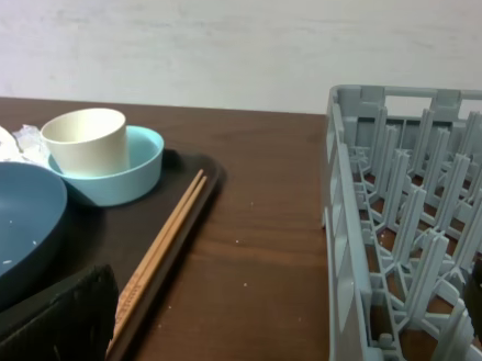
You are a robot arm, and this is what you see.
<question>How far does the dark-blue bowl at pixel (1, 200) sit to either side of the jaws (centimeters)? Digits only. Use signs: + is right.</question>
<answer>-29</answer>
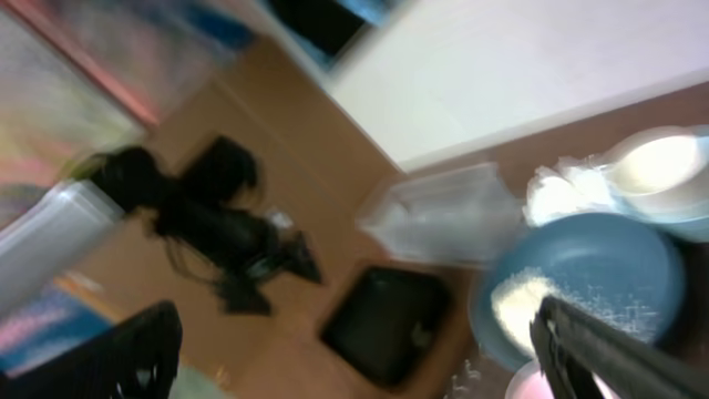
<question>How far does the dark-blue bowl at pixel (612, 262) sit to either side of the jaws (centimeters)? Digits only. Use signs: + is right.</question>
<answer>28</answer>
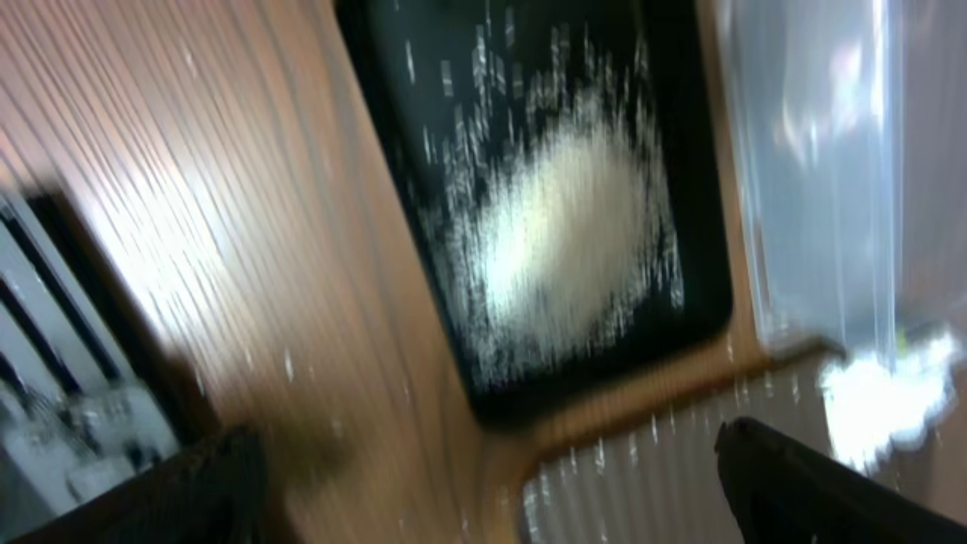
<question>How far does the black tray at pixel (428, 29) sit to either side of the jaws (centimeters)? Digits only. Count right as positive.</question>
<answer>-3</answer>
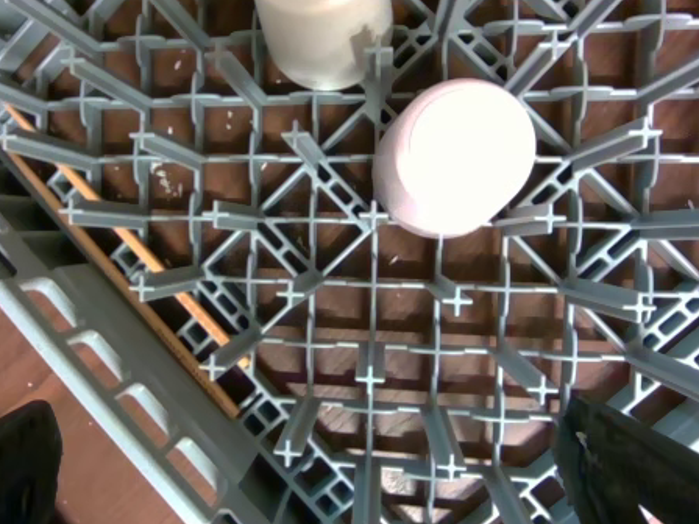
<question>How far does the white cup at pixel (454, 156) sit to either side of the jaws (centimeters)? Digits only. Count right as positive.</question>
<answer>6</answer>
